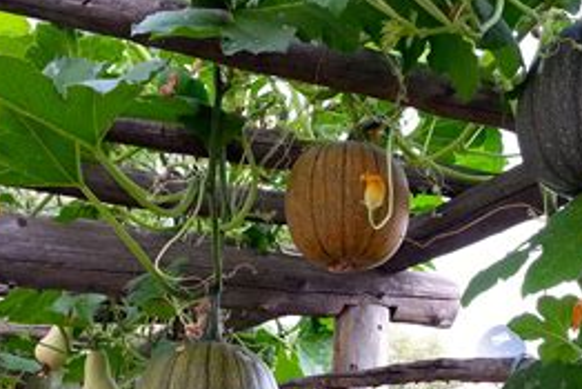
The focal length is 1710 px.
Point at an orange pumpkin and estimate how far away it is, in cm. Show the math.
Pixel: (347, 205)
Edge pixels: (332, 143), (363, 267)
Size in pixels = sqrt((363 - 332)^2 + (267 - 143)^2) = 128 px
Actual size: about 19.2 cm
Depth = focal length * actual size / size in pixels = 1710 * 19.2 / 128 = 256.5 cm
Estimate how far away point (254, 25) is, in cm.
216.7
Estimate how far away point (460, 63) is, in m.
2.319
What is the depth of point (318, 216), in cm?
255.9
